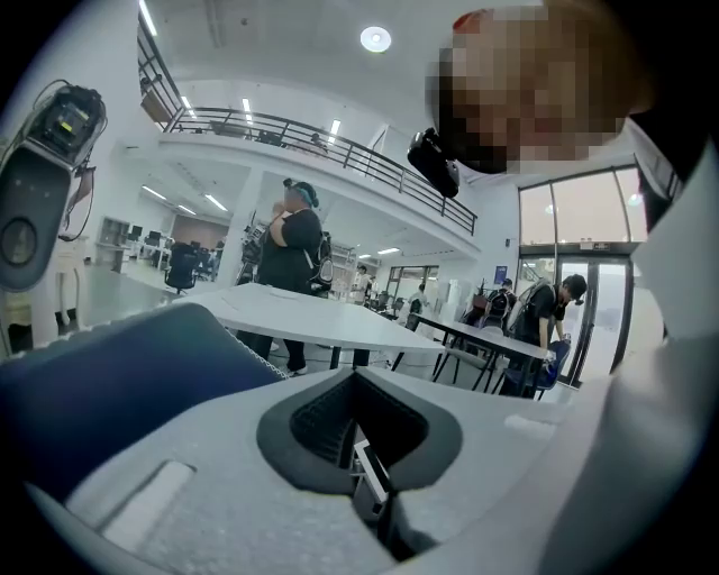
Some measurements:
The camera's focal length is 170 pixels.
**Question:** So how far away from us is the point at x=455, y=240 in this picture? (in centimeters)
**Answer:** 371.9 cm or so.

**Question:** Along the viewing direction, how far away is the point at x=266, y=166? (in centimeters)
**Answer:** About 229.0 cm from the camera.

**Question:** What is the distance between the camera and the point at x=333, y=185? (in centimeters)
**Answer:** About 268.9 cm.

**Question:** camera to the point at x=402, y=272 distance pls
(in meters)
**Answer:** Around 5.193 m.

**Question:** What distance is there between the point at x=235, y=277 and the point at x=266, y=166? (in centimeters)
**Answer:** They're about 192.2 cm apart.

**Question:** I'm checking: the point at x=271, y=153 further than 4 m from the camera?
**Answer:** No

